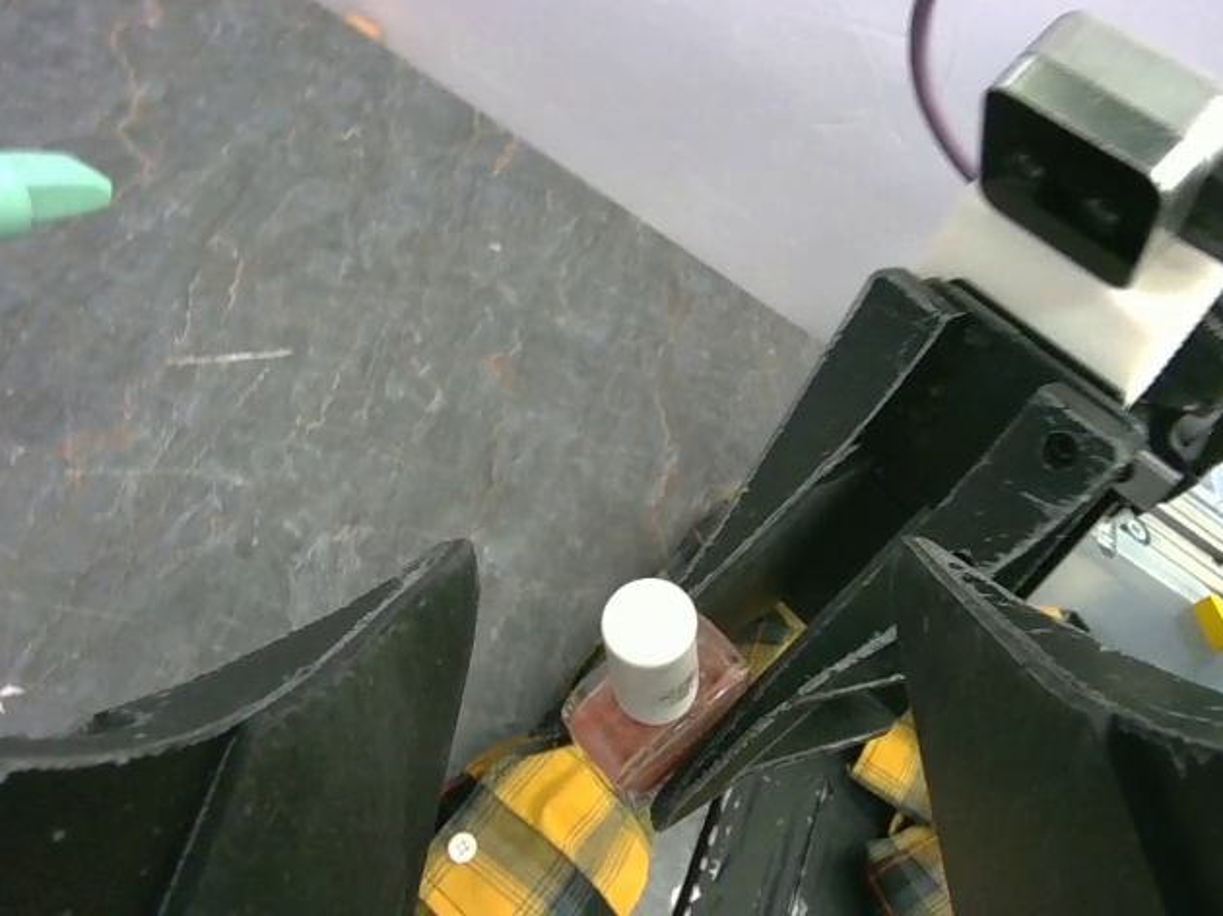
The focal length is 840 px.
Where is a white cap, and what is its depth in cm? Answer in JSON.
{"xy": [651, 623], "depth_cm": 13.6}
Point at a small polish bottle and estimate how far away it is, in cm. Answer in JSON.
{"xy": [645, 707], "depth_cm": 15.1}
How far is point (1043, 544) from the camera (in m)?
0.179
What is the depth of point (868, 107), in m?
0.702
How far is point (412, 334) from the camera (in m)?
0.590
